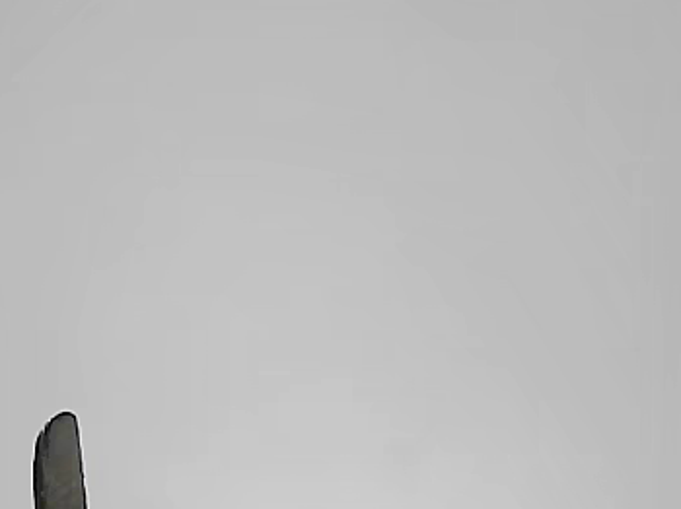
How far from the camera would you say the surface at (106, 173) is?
33.6 cm.
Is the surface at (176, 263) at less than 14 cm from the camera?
No.
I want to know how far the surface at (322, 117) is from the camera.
34.1 cm.
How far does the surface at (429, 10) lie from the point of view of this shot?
35.5 cm.
